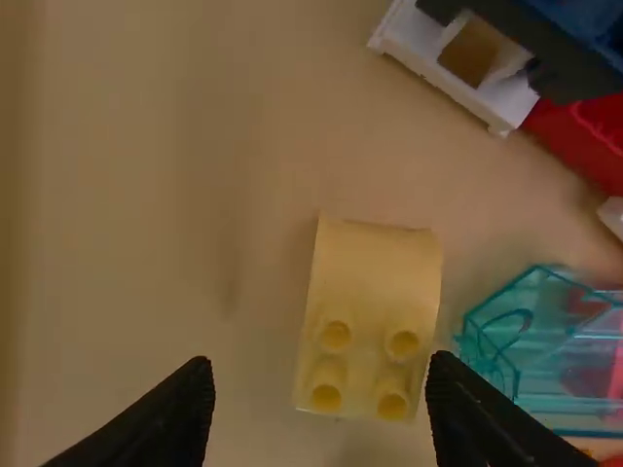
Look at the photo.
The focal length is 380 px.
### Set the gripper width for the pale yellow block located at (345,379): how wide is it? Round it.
around 3 cm

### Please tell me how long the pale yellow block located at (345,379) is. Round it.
around 5 cm

